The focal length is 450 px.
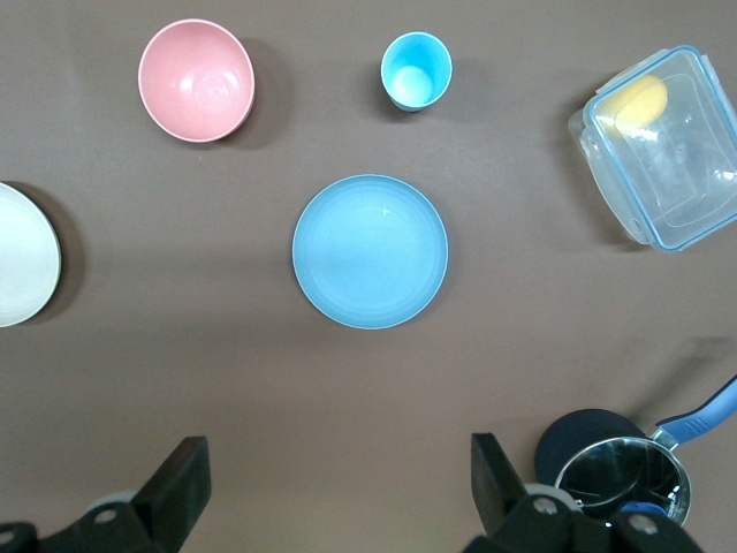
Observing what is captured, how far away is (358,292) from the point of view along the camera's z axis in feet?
1.96

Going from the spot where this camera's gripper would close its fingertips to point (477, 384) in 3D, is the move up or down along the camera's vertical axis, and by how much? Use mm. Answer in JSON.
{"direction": "down", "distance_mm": 87}

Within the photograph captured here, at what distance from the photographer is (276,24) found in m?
0.54

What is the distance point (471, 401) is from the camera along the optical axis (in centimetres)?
62.2

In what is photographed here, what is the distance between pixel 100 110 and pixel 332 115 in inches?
11.83

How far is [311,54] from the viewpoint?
549 mm

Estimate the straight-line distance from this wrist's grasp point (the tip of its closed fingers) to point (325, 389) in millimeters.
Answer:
474

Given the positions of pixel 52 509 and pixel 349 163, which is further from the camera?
pixel 52 509

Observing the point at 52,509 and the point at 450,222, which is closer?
the point at 450,222

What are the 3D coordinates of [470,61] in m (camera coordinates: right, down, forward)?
(0.122, -0.266, 0.544)

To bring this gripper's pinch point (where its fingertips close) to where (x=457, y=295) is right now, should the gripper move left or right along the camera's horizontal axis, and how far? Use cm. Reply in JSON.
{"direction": "right", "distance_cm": 12.6}

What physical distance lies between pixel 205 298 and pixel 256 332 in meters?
0.08

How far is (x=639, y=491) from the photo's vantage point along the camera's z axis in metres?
0.56

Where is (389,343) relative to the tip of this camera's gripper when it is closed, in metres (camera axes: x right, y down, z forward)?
(0.036, 0.030, 0.448)

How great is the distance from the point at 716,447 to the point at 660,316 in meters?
0.21

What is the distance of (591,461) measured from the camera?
1.809ft

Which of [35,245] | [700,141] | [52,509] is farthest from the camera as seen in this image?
[52,509]

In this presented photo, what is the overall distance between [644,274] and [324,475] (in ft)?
1.71

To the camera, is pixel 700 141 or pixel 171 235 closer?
pixel 700 141

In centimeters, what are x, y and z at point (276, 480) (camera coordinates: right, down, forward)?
(-13.9, 29.7, 65.0)

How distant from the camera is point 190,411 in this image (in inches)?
25.02

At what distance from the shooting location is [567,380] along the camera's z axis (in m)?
0.61

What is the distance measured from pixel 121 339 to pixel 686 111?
0.76 metres

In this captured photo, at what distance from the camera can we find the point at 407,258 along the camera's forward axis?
58.9 cm

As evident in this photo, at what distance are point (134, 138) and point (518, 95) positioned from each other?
0.49 meters

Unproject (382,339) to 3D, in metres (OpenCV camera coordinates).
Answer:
(0.016, 0.083, 0.611)

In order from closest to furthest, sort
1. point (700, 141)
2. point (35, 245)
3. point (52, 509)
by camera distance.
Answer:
point (700, 141) → point (35, 245) → point (52, 509)
